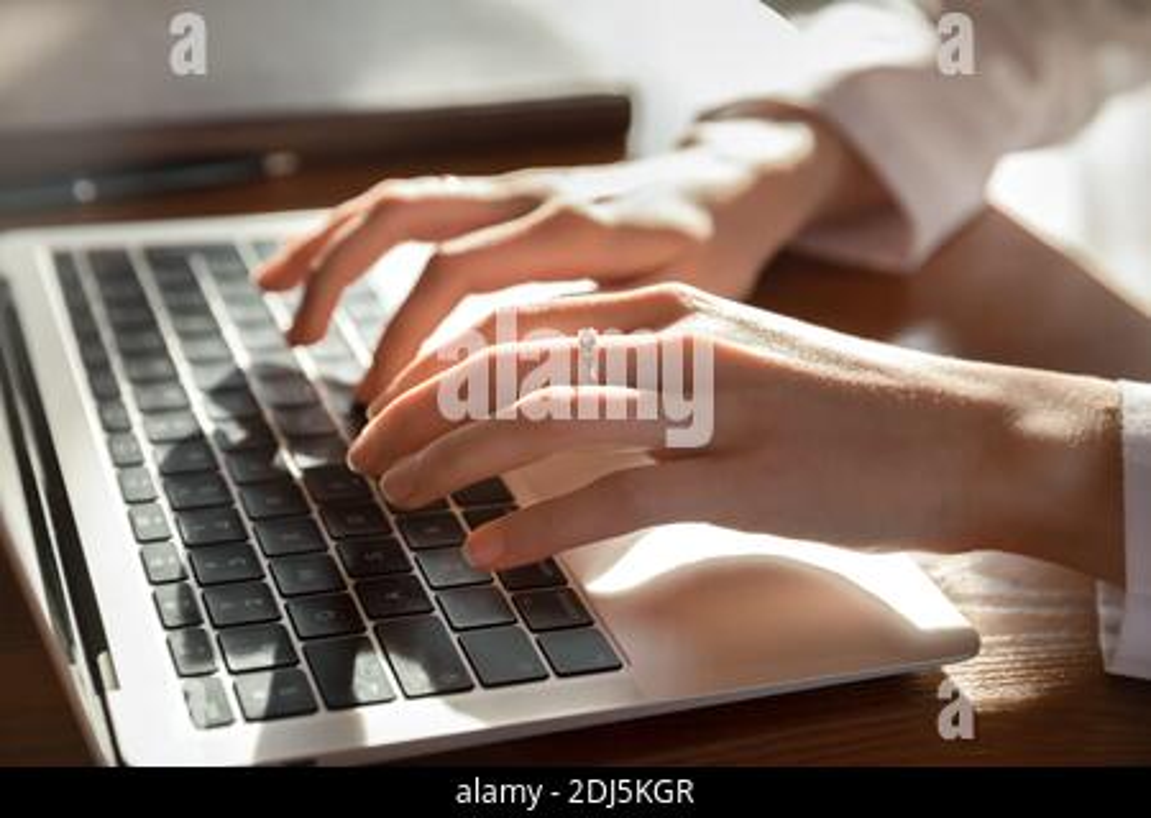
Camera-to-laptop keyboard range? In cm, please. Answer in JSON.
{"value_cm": 95.7}
